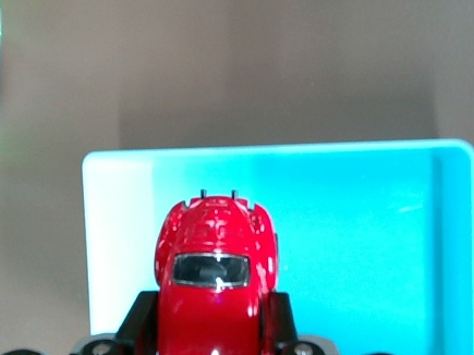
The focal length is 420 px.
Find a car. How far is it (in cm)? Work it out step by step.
Pixel: (215, 259)
Endpoints: (158, 307), (267, 307)
Size in pixels = 267 - 158 = 109 px
Real size ≈ 3.7 cm
Distance from the camera = focal length · real size / size in pixels = 420 · 3.7 / 109 = 14.3 cm
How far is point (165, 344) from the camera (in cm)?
13.6
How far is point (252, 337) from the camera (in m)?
0.137
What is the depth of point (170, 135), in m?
0.472
